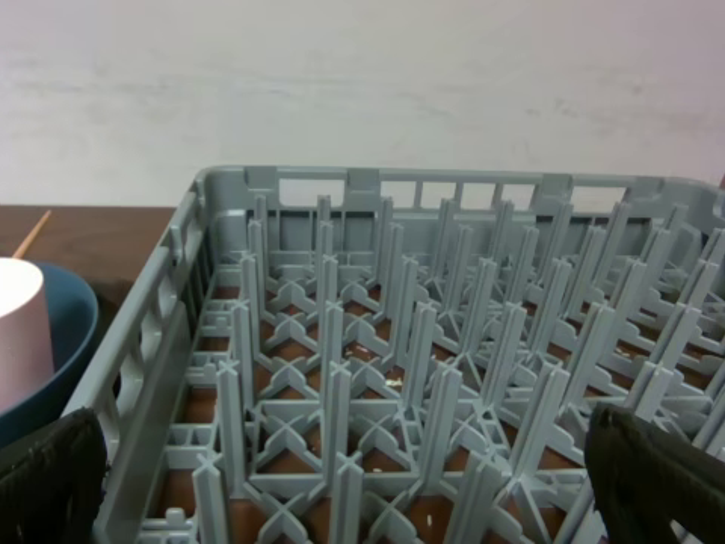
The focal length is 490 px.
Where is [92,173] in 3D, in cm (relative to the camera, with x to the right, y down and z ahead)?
(-31.8, -11.7, 55.7)

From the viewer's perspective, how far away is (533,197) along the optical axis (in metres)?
0.45

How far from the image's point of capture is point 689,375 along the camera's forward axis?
377 millimetres

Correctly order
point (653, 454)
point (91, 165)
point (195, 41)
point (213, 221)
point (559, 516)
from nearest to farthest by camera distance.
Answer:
point (653, 454)
point (559, 516)
point (213, 221)
point (195, 41)
point (91, 165)

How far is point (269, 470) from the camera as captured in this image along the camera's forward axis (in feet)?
0.89

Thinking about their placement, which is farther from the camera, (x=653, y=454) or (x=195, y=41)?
(x=195, y=41)

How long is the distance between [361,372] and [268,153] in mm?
332

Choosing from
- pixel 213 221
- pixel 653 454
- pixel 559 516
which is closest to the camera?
pixel 653 454

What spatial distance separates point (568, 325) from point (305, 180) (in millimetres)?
261

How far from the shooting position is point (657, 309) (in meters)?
0.43

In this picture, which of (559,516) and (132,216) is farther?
(132,216)

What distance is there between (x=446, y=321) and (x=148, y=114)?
397 millimetres

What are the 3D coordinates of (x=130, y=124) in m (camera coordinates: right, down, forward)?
(-0.261, -0.166, 0.535)

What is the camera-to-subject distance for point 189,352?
334mm

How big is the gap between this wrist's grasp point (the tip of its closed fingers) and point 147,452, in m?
0.19

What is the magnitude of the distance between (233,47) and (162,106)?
10.3 centimetres

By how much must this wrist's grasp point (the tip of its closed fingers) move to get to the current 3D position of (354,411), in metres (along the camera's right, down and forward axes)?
(0.000, 0.052, 0.209)

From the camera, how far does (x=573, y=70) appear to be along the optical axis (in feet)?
1.81

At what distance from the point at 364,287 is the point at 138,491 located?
0.814 feet

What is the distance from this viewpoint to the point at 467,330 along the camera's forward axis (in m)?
0.35

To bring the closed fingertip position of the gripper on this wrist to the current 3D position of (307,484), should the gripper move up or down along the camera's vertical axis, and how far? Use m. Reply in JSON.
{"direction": "down", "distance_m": 0.077}

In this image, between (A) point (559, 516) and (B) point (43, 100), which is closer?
(A) point (559, 516)

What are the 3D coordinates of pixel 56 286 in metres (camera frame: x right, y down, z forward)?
(-0.234, 0.011, 0.360)

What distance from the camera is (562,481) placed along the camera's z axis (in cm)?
27.2

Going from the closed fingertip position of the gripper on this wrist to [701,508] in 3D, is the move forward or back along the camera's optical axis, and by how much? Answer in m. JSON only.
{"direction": "back", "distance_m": 0.025}

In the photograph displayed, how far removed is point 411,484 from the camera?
0.27 m

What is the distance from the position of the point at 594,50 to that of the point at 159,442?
1.863 ft
